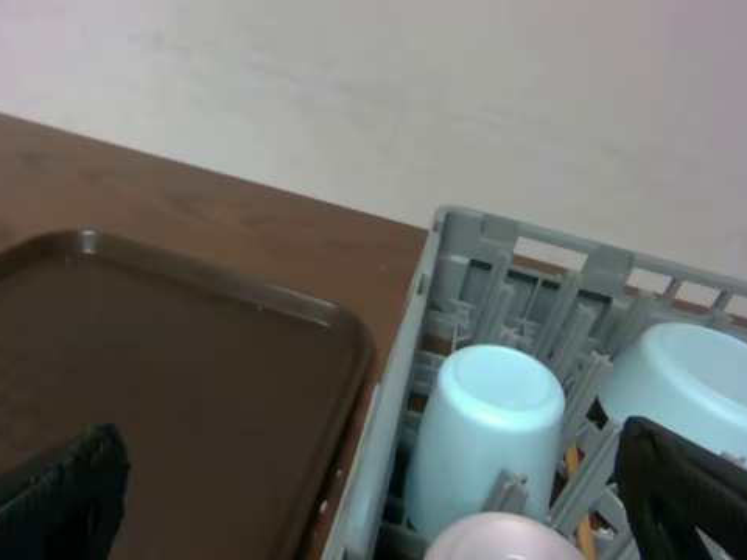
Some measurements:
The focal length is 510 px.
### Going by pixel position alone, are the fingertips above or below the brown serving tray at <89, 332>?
below

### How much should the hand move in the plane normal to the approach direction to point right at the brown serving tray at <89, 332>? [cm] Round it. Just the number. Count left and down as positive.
19, 11

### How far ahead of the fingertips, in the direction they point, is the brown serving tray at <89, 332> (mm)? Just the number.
231

